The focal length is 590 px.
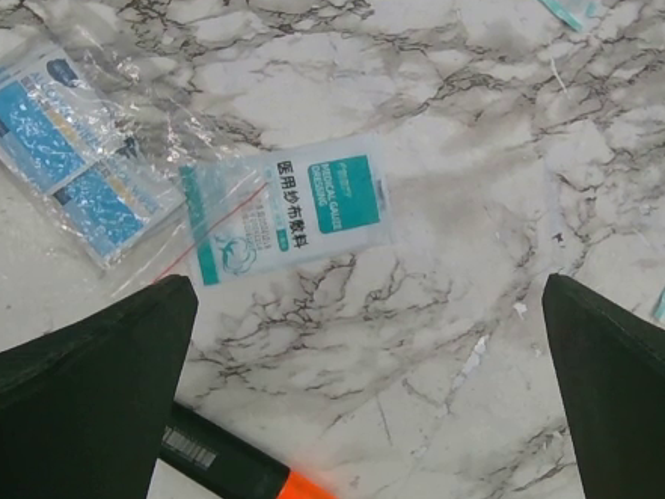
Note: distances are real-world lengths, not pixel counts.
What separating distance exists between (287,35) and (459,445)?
237 millimetres

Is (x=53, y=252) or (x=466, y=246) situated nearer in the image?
(x=53, y=252)

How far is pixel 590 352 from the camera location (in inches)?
4.44

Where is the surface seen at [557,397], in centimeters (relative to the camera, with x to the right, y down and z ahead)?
(13.0, 8.5, 33.4)

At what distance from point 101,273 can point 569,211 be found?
9.85 inches

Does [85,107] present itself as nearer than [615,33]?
Yes

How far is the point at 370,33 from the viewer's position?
0.307 m

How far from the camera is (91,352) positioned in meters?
0.105

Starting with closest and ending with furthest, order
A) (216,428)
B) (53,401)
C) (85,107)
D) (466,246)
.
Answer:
1. (53,401)
2. (85,107)
3. (216,428)
4. (466,246)

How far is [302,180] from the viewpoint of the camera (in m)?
0.302

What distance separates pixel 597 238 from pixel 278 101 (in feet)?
0.653

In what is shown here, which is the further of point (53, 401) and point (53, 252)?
point (53, 252)

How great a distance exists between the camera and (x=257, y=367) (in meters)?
0.304

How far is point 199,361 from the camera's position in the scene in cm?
30.0

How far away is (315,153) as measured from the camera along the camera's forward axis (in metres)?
0.302

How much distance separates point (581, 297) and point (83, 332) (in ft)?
0.319

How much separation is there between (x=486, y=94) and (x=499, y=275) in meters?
0.102

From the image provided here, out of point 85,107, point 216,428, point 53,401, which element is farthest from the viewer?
point 216,428

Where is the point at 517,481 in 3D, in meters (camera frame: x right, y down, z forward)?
(0.105, 0.131, 0.332)

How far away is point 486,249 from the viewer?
0.323 m

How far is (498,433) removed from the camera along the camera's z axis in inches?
12.93

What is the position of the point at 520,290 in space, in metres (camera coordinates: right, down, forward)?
(0.107, 0.023, 0.327)

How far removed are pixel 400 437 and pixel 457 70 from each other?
20.2 centimetres
